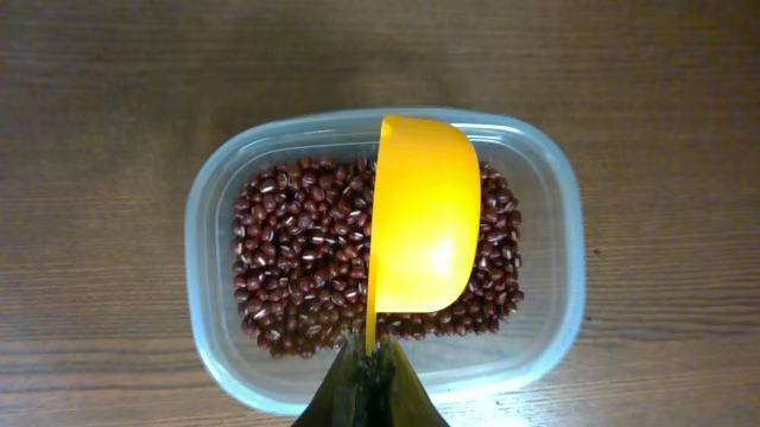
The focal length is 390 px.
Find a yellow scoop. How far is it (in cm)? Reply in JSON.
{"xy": [425, 209], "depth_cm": 10.7}
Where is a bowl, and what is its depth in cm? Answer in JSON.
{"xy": [539, 343], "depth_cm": 16.5}
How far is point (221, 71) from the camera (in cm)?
21.9
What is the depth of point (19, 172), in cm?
20.7
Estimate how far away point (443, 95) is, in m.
0.233
